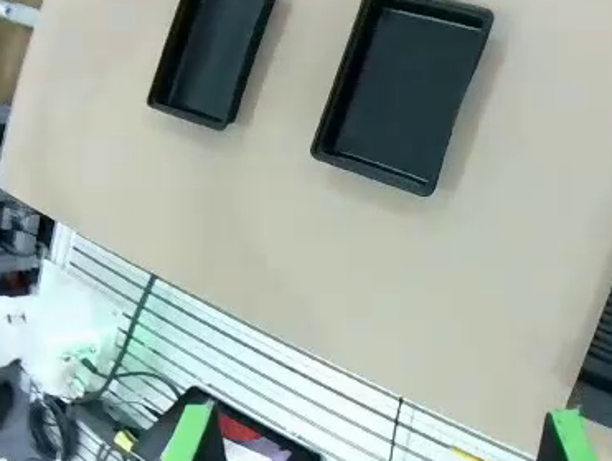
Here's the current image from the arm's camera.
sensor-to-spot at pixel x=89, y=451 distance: 104.0 cm
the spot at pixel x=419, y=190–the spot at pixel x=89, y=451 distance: 86.1 cm
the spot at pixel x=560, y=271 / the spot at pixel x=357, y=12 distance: 34.8 cm
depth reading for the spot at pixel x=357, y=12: 61.6 cm
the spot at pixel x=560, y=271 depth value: 50.7 cm
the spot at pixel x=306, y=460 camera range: 77.4 cm
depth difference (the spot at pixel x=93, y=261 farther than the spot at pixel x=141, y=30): 23.0 cm
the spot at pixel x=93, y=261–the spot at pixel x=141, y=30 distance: 43.0 cm
